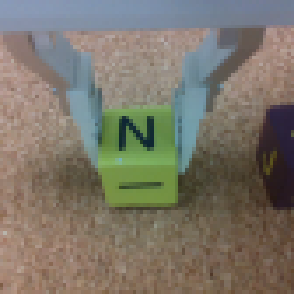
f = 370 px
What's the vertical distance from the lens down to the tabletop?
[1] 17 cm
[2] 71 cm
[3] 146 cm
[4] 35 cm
1
